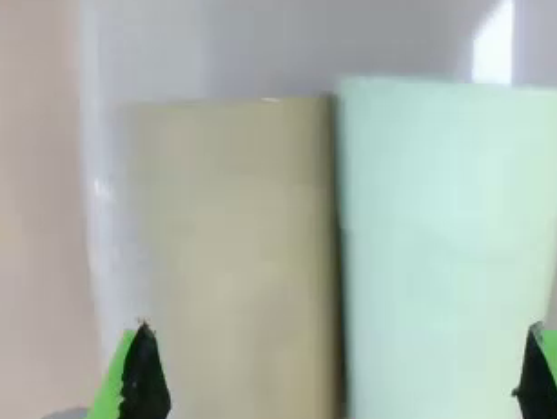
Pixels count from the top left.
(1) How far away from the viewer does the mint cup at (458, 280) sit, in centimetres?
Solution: ~20.2 centimetres
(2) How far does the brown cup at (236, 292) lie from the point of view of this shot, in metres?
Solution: ~0.239 metres
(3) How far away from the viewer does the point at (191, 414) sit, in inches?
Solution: ~10.2 inches
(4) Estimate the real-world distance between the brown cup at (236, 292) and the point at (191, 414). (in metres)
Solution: ~0.060 metres
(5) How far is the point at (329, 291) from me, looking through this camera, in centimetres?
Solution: ~25.4 centimetres
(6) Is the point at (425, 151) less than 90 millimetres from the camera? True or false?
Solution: false
